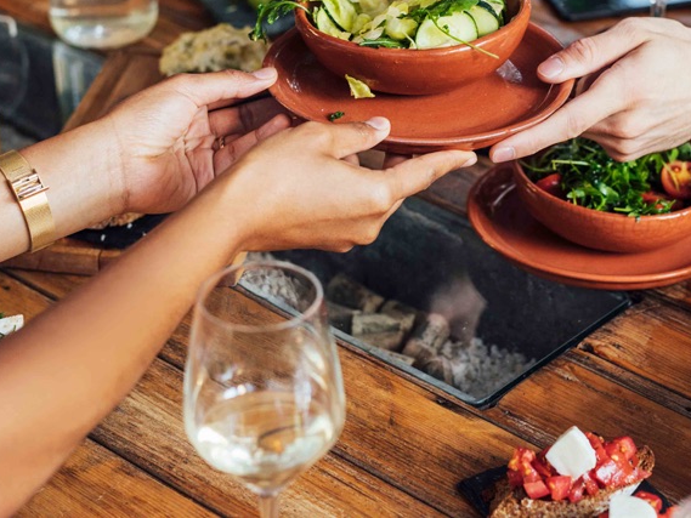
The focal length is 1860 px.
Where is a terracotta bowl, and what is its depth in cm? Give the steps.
Pixel: (417, 61)
Edges: (302, 40), (519, 44)
Span in pixels = sqrt((519 - 302)^2 + (44 - 40)^2) = 217 px
Physical span: about 13.5 cm
Distance = focal length * physical span / span in pixels = 1860 * 13.5 / 217 = 115.7 cm
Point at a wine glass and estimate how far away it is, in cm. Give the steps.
Pixel: (264, 375)
Edges: (261, 262), (266, 516)
Span in pixels = sqrt((266 - 261)^2 + (516 - 262)^2) = 254 px
Physical span: about 12.6 cm
Distance = focal length * physical span / span in pixels = 1860 * 12.6 / 254 = 92.3 cm
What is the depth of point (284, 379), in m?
0.923
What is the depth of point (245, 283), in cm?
95.9
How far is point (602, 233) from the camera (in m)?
1.230
